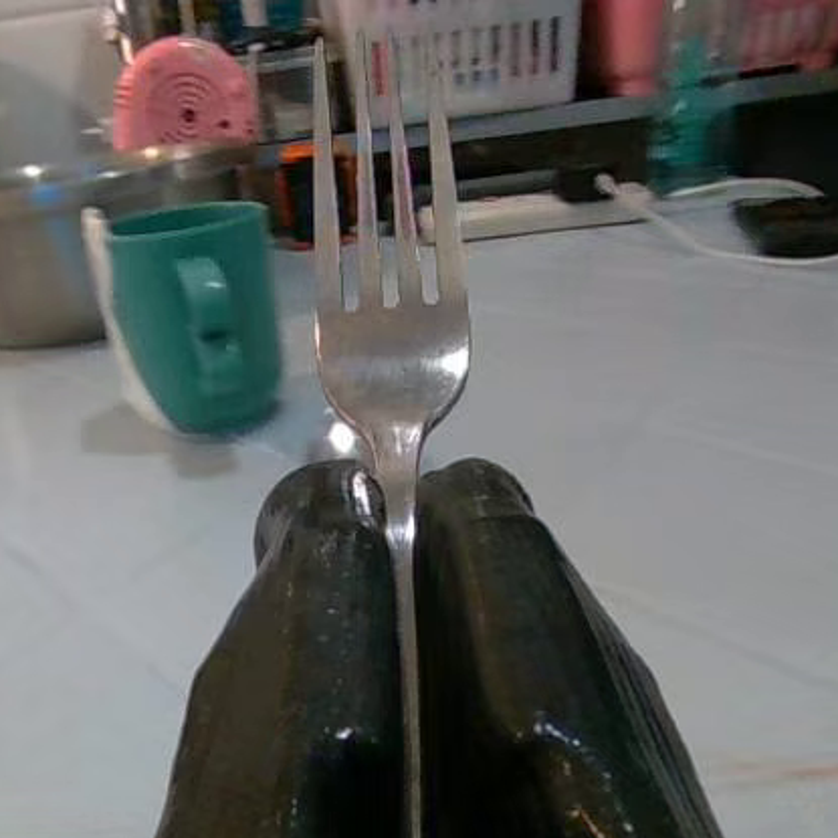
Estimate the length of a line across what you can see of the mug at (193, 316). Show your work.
Actual size ≈ 7.4 cm
Opposite edges: (106, 325), (275, 309)
Size in pixels = √((275 - 106)² + (325 - 309)²) = 170 px
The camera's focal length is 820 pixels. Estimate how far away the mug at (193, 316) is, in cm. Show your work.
Distance = focal length · actual size / size in pixels = 820 · 7.4 / 170 = 35.7 cm
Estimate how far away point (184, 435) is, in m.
0.39
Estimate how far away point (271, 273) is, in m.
0.37
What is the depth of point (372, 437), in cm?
11.3
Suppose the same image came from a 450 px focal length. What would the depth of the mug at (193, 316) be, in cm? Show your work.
Distance = focal length · actual size / size in pixels = 450 · 7.4 / 170 = 19.6 cm
